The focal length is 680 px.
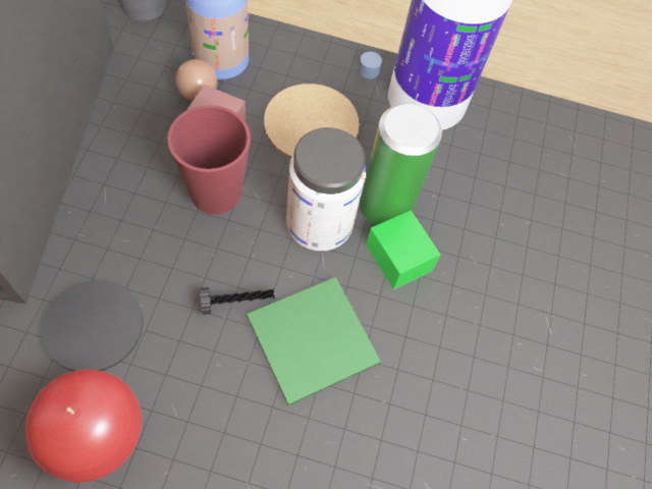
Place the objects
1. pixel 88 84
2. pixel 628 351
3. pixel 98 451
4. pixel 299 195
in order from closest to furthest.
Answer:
pixel 98 451 < pixel 299 195 < pixel 628 351 < pixel 88 84

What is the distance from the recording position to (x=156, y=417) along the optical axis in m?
0.565

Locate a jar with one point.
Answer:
(324,187)

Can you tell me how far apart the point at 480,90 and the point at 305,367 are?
14.95 inches

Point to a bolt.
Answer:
(229,297)

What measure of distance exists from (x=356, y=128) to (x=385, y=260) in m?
0.166

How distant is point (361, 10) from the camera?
2009 millimetres

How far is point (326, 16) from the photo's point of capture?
1.985 meters

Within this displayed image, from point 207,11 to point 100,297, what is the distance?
28.9 centimetres

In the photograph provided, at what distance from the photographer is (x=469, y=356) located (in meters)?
0.613

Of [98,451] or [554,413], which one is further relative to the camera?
[554,413]

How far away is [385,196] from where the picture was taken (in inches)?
24.09

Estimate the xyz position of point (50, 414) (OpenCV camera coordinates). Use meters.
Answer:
(-0.198, 0.122, 0.486)

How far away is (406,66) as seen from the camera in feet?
2.197

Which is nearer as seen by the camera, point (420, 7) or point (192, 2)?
point (420, 7)

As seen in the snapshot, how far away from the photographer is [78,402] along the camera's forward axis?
490mm

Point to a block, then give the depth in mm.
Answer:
(401, 250), 616 mm

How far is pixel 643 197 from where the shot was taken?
710mm

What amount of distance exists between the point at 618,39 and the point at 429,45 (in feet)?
5.520

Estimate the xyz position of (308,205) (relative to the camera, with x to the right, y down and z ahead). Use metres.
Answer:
(-0.015, -0.033, 0.575)

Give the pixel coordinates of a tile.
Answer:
[313, 340]
